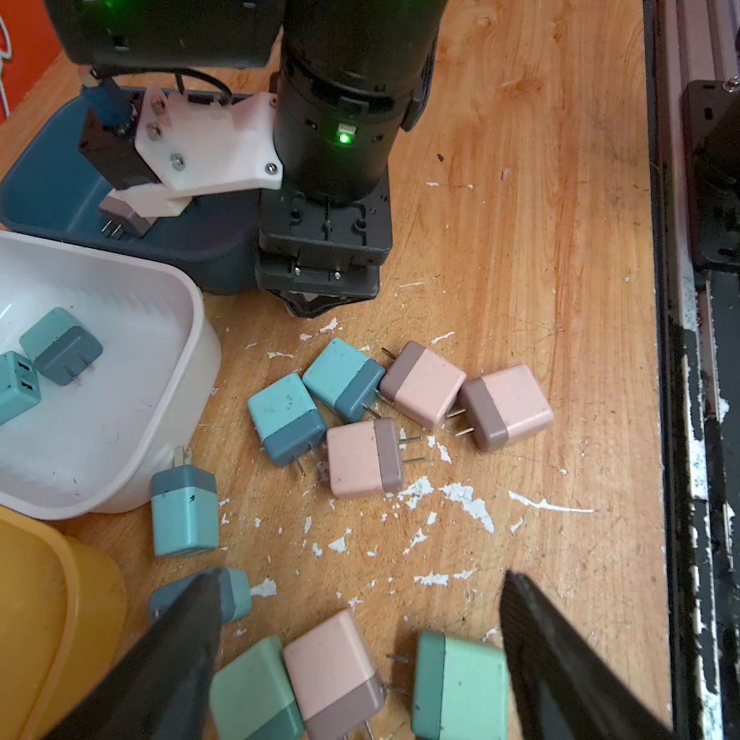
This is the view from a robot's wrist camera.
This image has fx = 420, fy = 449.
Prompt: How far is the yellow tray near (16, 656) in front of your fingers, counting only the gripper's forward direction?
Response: The axial distance from the jaws to the yellow tray near (16, 656) is 8.8 cm.

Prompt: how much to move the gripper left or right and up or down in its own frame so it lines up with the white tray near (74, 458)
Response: The sideways and vertical offset from the gripper's axis to the white tray near (74, 458) is 20.7 cm left and 11.2 cm down.

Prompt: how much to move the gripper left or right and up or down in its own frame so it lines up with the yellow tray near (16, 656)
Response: The sideways and vertical offset from the gripper's axis to the yellow tray near (16, 656) is 20.9 cm left and 18.1 cm down.

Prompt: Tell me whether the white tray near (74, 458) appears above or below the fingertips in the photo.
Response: In the photo, the white tray near (74, 458) is above the fingertips.

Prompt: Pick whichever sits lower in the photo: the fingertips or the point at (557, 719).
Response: In the photo, the point at (557, 719) appears lower than the fingertips.

